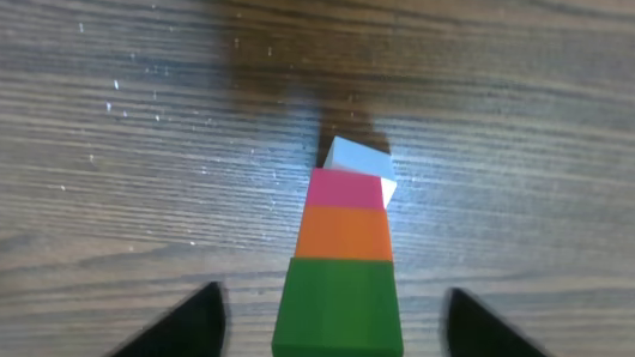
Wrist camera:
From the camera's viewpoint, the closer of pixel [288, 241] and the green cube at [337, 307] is the green cube at [337, 307].
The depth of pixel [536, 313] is 0.202 meters.
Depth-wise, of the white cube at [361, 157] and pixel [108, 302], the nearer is the white cube at [361, 157].
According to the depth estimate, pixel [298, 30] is 0.149 meters from the camera.
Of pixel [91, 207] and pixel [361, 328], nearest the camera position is pixel [361, 328].
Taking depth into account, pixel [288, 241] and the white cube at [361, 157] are 0.062 meters apart.
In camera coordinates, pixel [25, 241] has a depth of 0.205 meters.
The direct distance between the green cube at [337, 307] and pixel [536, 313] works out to 0.169 meters.
